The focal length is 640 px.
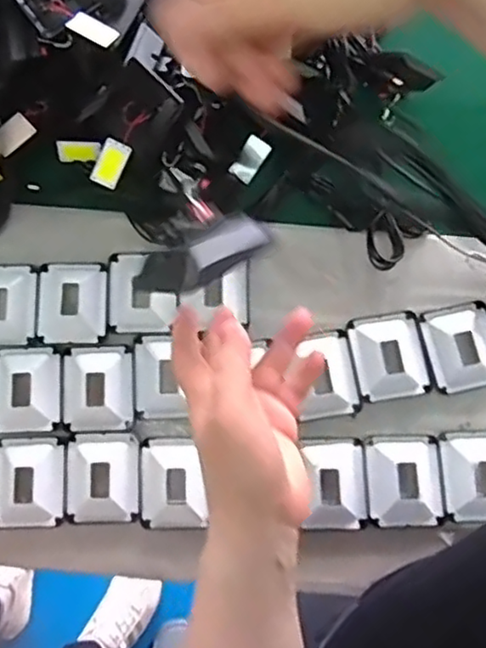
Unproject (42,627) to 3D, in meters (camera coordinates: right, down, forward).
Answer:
(-0.375, 0.560, 1.219)

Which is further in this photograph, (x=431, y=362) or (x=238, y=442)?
(x=431, y=362)

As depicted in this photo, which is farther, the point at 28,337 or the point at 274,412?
the point at 28,337

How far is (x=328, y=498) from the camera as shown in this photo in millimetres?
605

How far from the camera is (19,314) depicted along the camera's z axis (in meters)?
0.606

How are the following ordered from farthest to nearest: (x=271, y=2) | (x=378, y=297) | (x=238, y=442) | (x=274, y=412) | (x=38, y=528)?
(x=378, y=297), (x=38, y=528), (x=274, y=412), (x=238, y=442), (x=271, y=2)

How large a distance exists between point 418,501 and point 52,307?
38.2 centimetres

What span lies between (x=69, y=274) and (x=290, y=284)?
0.221m

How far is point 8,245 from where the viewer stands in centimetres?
62.5

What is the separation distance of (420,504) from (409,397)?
0.094 m

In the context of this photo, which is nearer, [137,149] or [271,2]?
[271,2]

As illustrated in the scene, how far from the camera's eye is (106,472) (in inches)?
23.17

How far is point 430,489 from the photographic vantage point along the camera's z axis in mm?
606

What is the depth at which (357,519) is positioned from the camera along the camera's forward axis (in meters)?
0.604

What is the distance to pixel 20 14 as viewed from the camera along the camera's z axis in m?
0.562

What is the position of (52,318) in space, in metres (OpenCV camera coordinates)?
(-0.185, -0.006, 0.609)

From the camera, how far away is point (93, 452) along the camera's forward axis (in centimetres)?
59.0

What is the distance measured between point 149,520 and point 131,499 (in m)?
0.024

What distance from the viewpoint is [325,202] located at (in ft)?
2.183

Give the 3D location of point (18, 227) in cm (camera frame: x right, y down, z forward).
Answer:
(-22.8, -9.8, 62.7)

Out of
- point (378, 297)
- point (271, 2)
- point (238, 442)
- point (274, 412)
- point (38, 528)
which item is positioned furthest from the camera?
point (378, 297)

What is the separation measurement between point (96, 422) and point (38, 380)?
2.63 inches

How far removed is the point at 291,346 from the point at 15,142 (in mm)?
376
